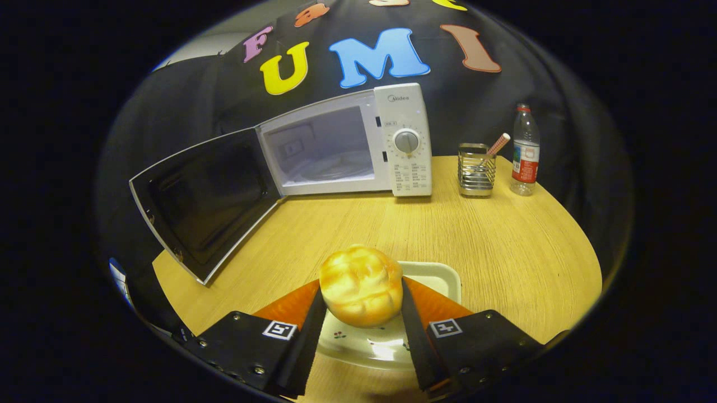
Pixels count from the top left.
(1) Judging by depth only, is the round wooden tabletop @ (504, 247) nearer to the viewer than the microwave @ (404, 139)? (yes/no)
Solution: yes
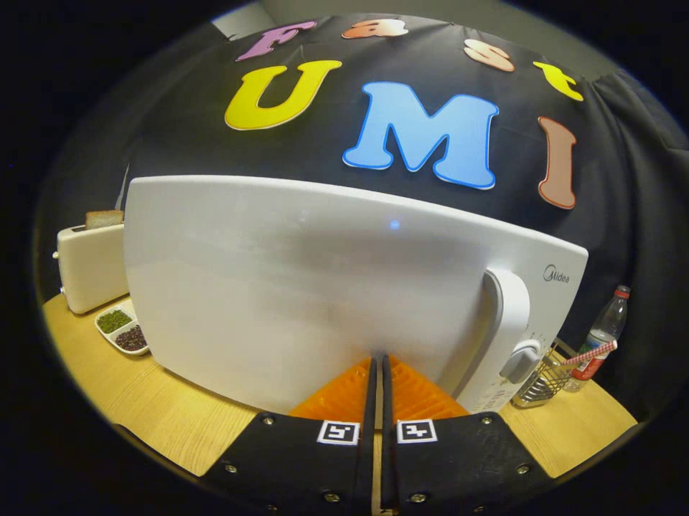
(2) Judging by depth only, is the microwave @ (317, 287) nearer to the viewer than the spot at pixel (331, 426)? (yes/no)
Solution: no
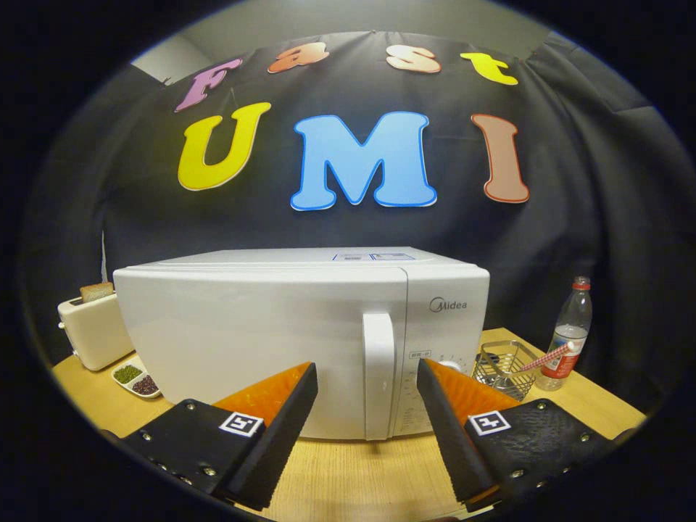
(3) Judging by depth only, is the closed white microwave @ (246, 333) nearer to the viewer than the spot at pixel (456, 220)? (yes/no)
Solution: yes
